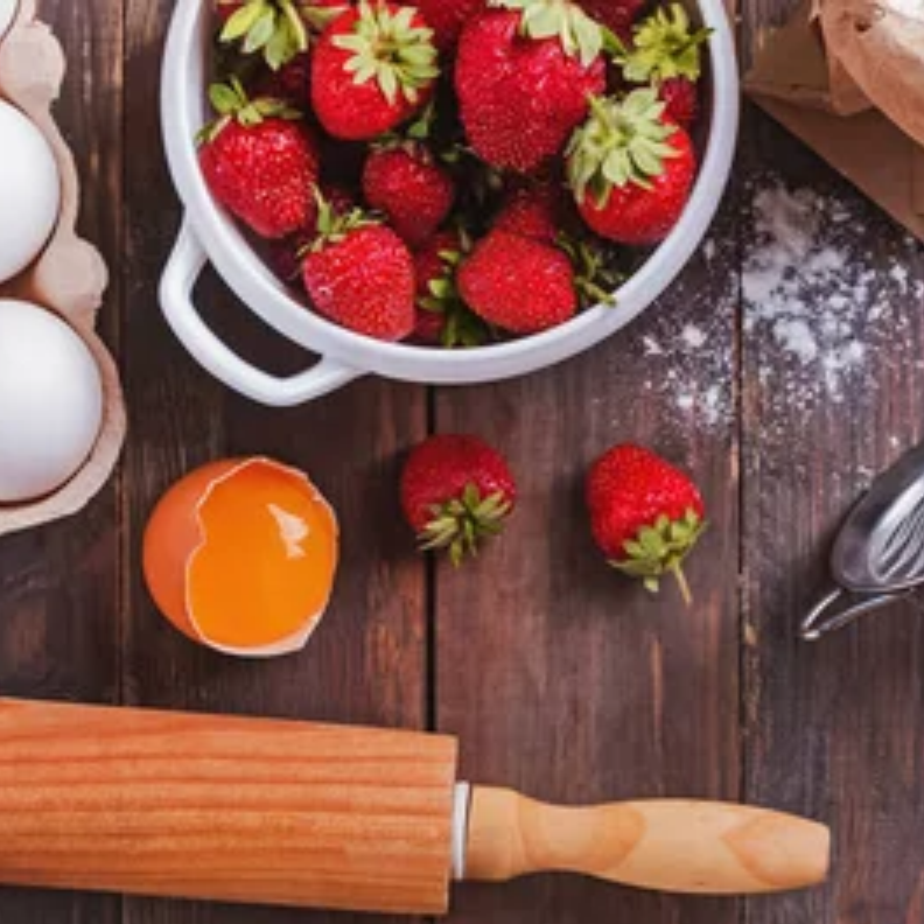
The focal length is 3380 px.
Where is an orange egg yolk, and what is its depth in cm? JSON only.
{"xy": [260, 558], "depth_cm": 74.4}
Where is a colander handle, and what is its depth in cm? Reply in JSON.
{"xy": [222, 351], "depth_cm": 72.5}
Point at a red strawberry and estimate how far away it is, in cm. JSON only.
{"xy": [645, 516], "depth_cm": 75.8}
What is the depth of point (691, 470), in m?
0.780
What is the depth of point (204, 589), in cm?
73.7
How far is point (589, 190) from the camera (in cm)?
71.2
